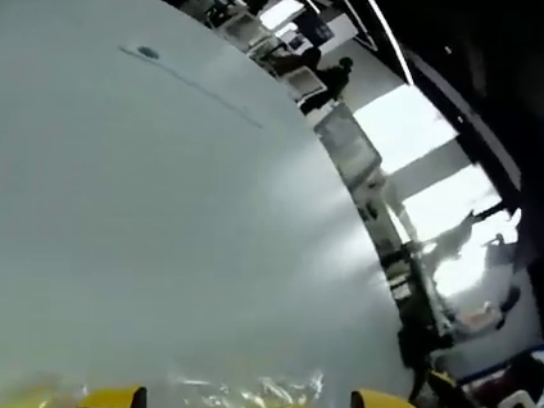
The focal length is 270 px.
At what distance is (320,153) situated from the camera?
80.4 cm

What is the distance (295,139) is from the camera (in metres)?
0.66

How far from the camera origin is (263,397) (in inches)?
6.36

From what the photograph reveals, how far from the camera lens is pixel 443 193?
3.99m

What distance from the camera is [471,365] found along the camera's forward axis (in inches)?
101.68

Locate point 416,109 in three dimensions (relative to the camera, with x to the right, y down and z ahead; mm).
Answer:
(2775, -1969, 4544)

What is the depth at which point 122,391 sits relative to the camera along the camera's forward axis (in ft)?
0.24

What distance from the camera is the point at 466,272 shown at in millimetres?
3221

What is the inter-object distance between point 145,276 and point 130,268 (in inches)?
0.44

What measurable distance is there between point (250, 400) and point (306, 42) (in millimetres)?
3842

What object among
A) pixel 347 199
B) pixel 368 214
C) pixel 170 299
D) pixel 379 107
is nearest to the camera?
pixel 170 299

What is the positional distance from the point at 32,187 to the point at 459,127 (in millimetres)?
5390

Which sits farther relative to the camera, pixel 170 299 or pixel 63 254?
pixel 170 299

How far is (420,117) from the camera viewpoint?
4480 millimetres

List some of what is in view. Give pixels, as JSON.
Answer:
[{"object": "clear bag", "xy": [246, 394]}]

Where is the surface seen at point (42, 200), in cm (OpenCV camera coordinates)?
(-13.1, -1.1, 11.7)

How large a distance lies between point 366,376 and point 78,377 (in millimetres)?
358

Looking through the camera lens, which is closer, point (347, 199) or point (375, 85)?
point (347, 199)
